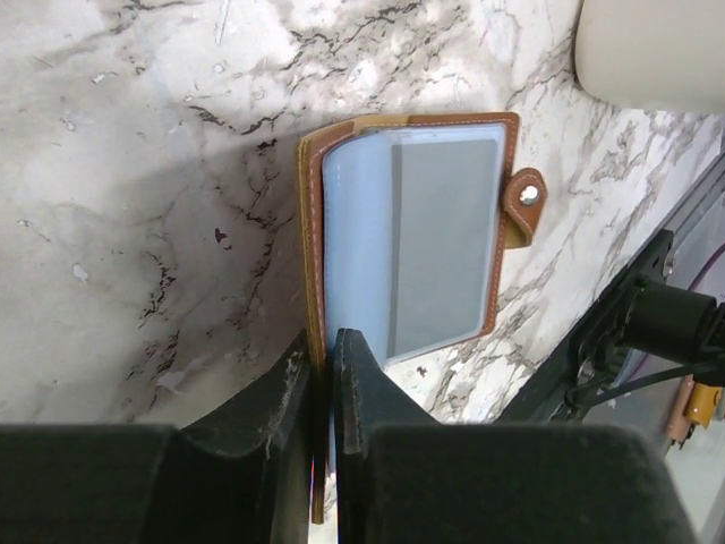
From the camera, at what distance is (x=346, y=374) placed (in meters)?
0.104

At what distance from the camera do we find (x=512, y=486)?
0.103ft

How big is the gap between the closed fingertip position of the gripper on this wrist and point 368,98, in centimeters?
8.6

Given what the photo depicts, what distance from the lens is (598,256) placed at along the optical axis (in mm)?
378

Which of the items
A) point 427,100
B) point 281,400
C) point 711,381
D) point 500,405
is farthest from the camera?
point 711,381

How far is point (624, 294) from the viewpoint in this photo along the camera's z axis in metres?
0.422

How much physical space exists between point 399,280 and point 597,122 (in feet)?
0.677

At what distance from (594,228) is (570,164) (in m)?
0.077

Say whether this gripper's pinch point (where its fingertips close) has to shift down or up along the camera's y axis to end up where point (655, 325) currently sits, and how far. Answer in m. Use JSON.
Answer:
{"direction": "down", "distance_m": 0.024}

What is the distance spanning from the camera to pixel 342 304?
0.459ft

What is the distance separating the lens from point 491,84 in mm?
221

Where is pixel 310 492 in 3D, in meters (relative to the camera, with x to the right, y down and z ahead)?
(-0.012, 0.051, 0.112)

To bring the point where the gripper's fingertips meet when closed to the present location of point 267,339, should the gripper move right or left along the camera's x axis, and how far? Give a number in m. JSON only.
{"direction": "left", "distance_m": 0.023}

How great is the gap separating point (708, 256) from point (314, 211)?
0.709 meters

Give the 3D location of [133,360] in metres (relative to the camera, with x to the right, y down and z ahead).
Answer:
(-0.065, 0.025, 0.137)

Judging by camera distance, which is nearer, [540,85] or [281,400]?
[281,400]

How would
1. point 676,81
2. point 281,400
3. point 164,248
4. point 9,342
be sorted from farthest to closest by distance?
1. point 676,81
2. point 164,248
3. point 9,342
4. point 281,400

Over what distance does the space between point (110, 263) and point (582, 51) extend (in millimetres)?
249

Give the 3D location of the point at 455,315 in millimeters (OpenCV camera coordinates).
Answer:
(42, 20, 221)

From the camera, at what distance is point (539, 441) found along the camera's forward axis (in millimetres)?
34

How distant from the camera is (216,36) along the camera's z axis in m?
0.130

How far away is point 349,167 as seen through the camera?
0.449 ft

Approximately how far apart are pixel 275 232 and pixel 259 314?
28 millimetres

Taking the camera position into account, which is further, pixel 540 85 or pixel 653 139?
pixel 653 139

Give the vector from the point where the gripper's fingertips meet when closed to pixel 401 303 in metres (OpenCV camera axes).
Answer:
(0.025, -0.008, 0.046)

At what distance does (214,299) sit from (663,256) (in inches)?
18.71

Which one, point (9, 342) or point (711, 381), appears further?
point (711, 381)
